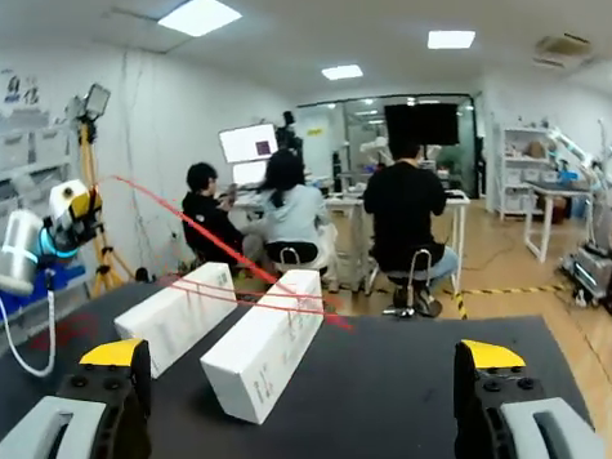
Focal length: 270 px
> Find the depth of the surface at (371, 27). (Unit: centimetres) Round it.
~255 centimetres
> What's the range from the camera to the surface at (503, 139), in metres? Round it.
~3.25 metres
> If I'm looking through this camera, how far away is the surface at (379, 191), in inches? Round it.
~59 inches
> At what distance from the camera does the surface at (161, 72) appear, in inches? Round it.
~99 inches
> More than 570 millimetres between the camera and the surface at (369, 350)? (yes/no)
no
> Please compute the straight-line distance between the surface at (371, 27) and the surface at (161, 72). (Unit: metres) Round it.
~2.59 metres
